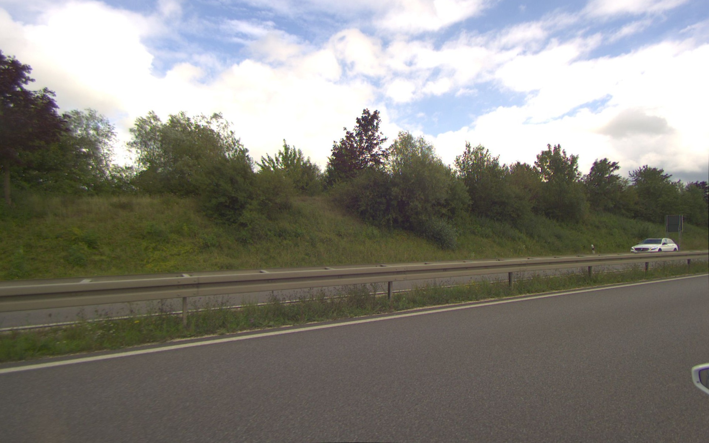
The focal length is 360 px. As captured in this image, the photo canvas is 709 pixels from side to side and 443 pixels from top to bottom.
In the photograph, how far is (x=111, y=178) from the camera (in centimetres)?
2608

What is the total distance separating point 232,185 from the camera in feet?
71.5

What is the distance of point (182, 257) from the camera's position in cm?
1764

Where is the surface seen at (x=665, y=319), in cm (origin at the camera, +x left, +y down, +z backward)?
(-510, 152, -601)

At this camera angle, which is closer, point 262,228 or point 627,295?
point 627,295

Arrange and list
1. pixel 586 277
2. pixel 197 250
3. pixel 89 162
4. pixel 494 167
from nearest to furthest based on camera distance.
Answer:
pixel 586 277
pixel 197 250
pixel 89 162
pixel 494 167

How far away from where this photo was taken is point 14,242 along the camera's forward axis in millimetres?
15540

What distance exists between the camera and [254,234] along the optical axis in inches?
834

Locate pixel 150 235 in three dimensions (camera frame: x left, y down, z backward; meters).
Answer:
(10.45, 0.55, -18.36)

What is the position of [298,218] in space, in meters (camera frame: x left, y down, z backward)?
(3.89, -0.34, -23.93)

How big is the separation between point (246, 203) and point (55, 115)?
10363 millimetres

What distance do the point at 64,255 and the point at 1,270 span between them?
2050mm

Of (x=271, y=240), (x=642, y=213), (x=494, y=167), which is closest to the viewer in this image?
(x=271, y=240)

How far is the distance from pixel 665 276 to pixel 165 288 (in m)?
14.4

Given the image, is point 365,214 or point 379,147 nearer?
point 365,214

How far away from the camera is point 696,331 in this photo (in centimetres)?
545

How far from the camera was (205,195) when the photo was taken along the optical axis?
2195cm

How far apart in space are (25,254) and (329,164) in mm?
25268

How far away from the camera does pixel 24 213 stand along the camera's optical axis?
1743 cm

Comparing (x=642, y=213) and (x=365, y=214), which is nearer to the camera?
(x=365, y=214)

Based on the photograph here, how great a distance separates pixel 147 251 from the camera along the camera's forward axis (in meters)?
17.1

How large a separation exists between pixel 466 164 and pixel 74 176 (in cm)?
3011

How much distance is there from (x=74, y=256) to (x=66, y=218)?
3.54m
